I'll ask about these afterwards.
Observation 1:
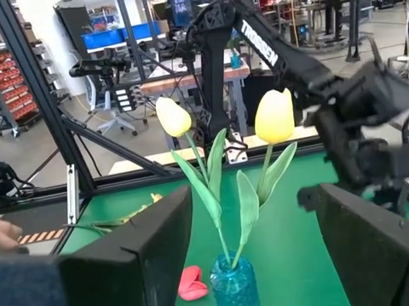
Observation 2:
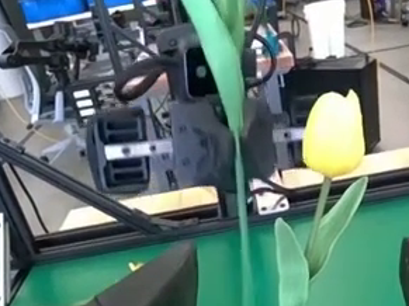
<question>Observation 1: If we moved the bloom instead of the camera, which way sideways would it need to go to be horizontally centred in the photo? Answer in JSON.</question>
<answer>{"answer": "left"}</answer>
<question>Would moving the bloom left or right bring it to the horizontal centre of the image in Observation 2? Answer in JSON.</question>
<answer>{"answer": "left"}</answer>
